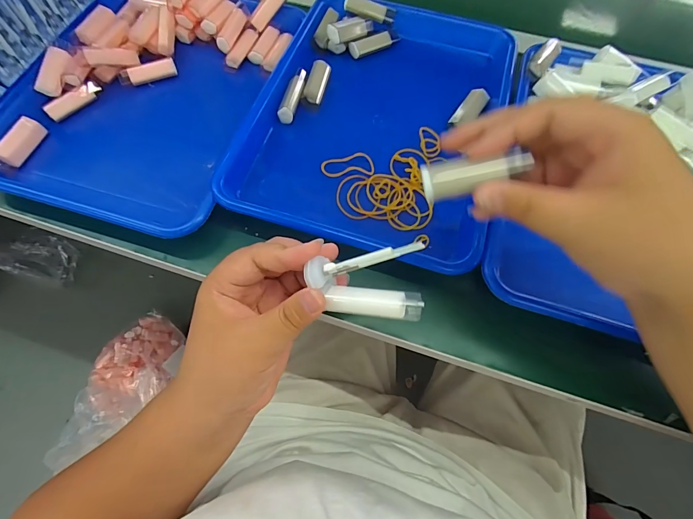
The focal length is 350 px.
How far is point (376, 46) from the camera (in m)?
0.41
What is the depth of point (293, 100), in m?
0.37
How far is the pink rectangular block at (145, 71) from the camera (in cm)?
39.4
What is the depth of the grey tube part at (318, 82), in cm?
39.1
